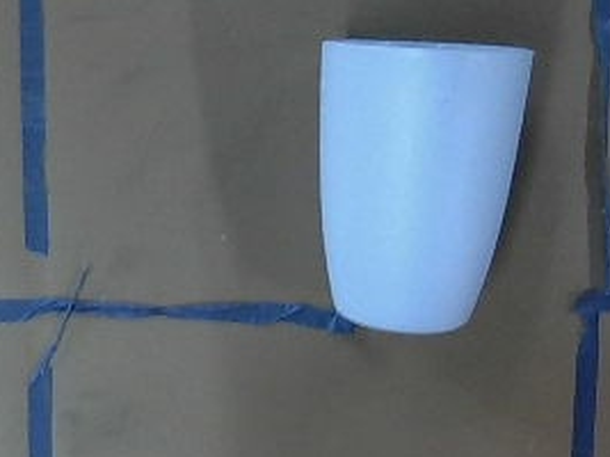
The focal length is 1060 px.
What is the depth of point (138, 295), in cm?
44.9
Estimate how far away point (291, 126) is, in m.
0.444
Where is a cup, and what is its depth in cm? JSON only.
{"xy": [419, 117], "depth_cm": 37.4}
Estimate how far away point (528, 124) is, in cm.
44.8
